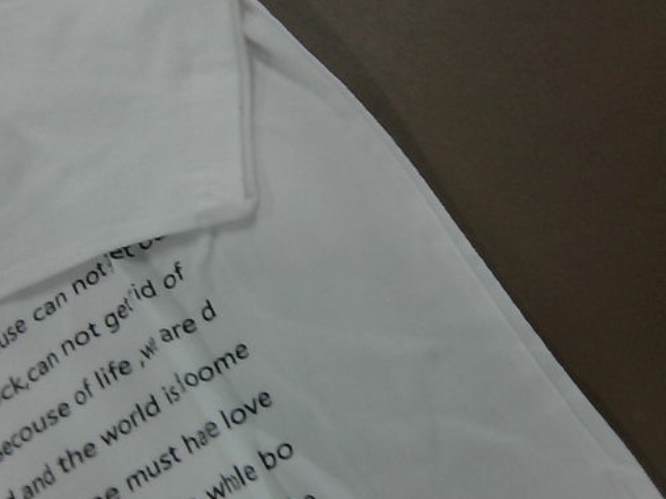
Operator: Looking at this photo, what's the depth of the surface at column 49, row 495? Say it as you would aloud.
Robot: two hundred sixty-nine millimetres
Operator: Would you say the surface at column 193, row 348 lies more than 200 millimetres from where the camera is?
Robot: yep
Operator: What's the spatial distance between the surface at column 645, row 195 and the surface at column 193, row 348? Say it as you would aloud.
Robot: one hundred ninety-three millimetres
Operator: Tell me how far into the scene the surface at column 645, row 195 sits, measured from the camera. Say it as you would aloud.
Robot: two hundred thirty-two millimetres
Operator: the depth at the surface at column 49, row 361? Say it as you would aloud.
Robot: two hundred seventy-eight millimetres
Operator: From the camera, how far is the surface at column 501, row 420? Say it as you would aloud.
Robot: two hundred thirty-two millimetres
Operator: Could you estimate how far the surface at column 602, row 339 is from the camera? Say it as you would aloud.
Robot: two hundred twenty-nine millimetres
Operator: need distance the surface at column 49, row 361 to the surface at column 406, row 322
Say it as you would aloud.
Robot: one hundred sixty-four millimetres
